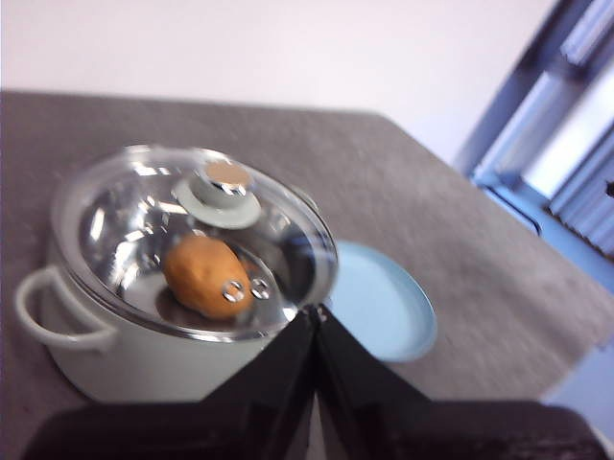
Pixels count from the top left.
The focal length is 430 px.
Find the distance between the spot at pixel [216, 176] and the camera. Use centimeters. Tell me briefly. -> 34 centimetres.
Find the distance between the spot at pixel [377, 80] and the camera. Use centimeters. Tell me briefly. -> 119 centimetres.
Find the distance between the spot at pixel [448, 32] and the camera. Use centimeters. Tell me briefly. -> 122 centimetres.
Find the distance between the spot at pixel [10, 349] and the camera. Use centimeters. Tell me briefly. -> 38 centimetres.
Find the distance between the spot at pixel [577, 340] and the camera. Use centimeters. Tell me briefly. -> 71 centimetres.
